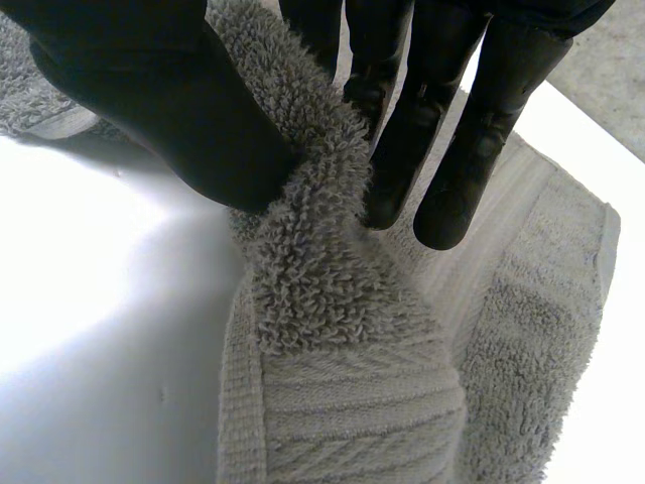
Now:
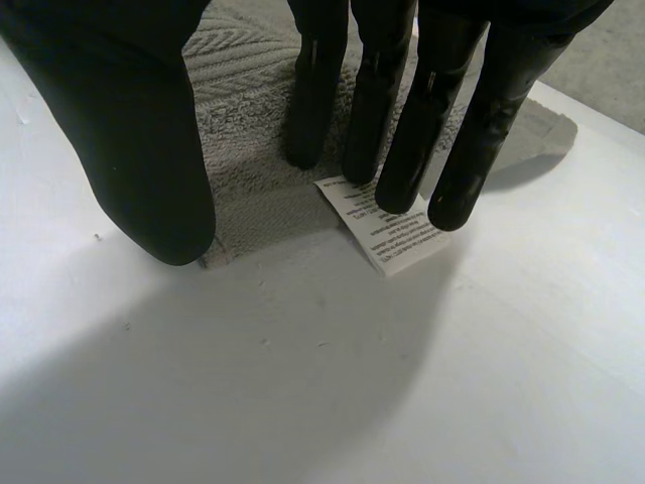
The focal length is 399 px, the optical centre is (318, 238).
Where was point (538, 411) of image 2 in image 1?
out of view
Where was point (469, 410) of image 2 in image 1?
out of view
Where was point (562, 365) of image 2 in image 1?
out of view
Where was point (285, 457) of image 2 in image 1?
out of view
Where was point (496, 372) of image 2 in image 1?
out of view
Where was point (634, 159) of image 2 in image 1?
out of view
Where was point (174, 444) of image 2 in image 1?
out of view
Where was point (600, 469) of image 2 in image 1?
out of view
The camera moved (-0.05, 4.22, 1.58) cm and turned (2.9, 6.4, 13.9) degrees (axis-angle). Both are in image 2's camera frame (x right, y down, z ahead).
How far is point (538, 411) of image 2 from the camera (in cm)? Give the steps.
Same point in image 1: out of view, so can't triangulate
Estimated depth ≈ 11.5 cm
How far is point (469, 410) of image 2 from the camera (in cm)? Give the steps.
Same point in image 1: out of view, so can't triangulate
Estimated depth ≈ 10.7 cm
